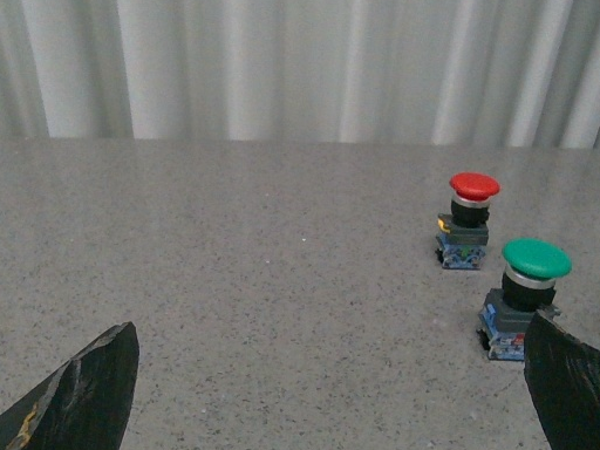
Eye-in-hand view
Fingertips to the red button, what's the distance?

30.0 cm

